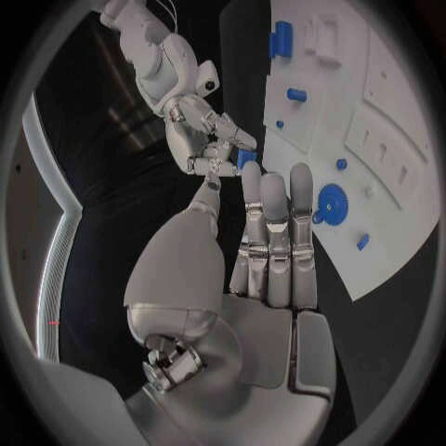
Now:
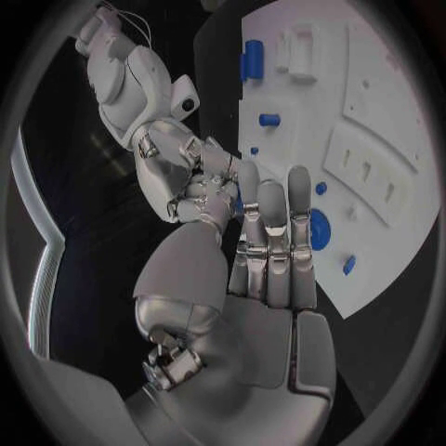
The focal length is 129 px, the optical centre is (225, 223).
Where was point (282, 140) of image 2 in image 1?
[308, 116]
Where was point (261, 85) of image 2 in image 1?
[290, 62]
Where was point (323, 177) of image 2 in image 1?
[344, 154]
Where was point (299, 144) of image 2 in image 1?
[323, 121]
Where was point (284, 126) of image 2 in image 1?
[310, 103]
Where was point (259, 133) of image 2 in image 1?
[286, 107]
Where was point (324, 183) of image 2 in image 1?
[345, 160]
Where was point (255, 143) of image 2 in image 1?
[281, 117]
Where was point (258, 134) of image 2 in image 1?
[285, 108]
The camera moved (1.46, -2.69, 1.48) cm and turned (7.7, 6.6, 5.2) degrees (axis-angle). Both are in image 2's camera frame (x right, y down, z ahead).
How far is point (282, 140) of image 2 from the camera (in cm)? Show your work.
Same point in image 1: (308, 116)
Lens distortion: too large to triangulate
Depth by eye ≈ 18.6 cm
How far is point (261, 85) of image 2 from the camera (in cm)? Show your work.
Same point in image 1: (290, 62)
Lens distortion: too large to triangulate
Depth by eye ≈ 18.2 cm
